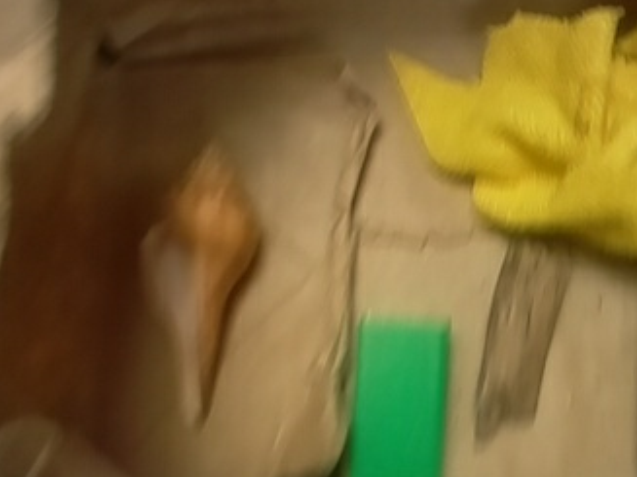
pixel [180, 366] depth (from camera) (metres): 0.22
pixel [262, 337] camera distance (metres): 0.22
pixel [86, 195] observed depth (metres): 0.23
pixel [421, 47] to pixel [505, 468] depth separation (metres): 0.03
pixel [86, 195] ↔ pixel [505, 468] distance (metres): 0.17
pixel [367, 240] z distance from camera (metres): 0.22
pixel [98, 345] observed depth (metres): 0.22
